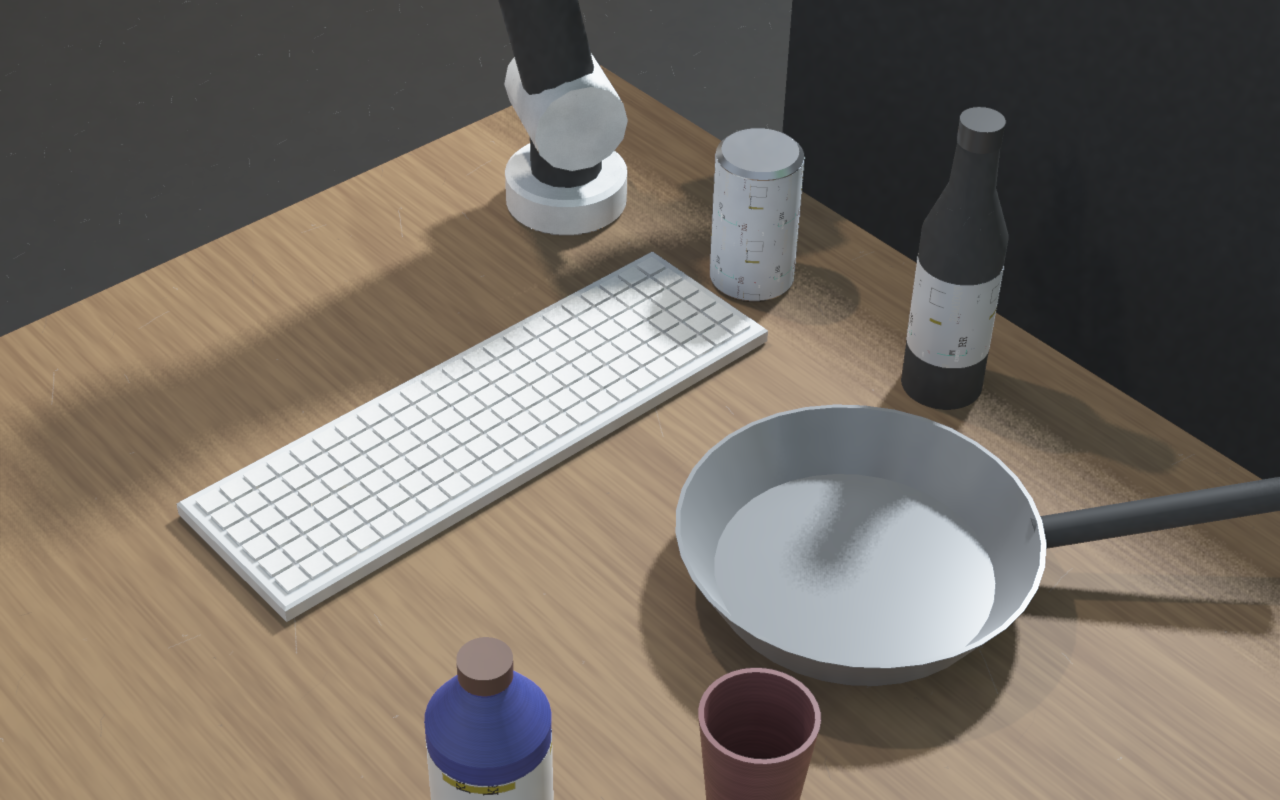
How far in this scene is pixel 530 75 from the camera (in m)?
1.499

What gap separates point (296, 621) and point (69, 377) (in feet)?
1.014

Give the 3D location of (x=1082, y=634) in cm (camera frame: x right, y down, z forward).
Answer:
(28.6, 15.2, 126.2)

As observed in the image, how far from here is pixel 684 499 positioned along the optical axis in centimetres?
128.7

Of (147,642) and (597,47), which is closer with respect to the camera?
(147,642)

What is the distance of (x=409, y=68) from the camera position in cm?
289.5

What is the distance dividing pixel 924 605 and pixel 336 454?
1.363 ft

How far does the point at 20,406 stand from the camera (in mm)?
1411

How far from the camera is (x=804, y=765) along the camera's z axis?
107.1 cm

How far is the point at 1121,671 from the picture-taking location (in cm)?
123.9

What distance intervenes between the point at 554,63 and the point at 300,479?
383 millimetres

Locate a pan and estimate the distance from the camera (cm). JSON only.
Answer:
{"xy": [887, 539], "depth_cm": 131.9}

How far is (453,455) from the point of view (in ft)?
4.445

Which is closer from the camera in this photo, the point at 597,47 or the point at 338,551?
the point at 338,551

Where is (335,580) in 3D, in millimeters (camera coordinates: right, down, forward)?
(-198, 117, 1270)

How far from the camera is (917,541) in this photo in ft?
4.323

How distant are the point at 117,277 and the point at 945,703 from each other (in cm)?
159.1

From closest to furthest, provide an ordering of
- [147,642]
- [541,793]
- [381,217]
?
[541,793] → [147,642] → [381,217]
